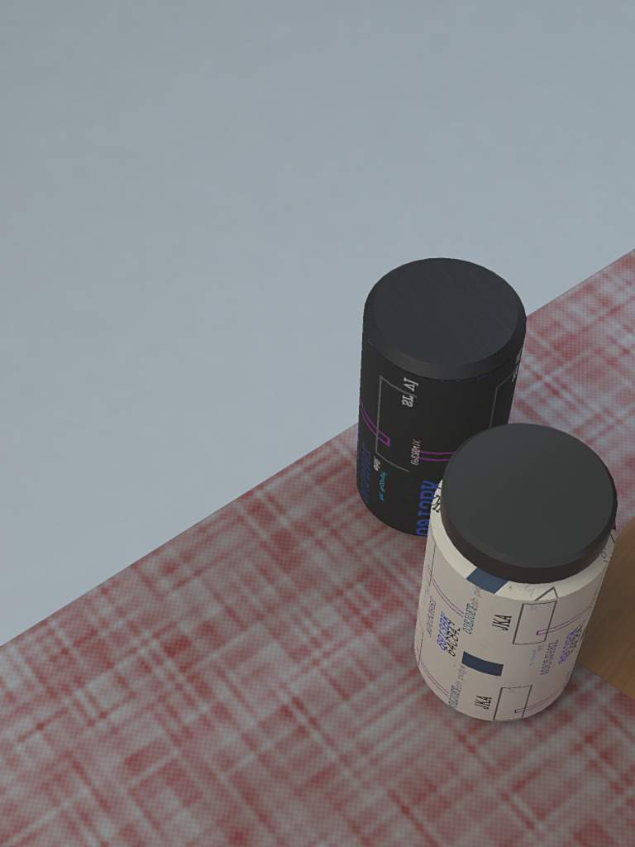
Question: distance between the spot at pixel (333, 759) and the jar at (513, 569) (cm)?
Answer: about 13.8 cm

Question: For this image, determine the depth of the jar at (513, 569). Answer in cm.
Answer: about 46.3 cm

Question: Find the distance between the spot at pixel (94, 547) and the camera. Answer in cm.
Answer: about 171.7 cm

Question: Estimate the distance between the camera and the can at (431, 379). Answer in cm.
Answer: about 52.0 cm

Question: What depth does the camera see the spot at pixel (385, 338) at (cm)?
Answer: about 52.7 cm

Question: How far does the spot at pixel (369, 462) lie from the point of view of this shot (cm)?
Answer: about 59.2 cm

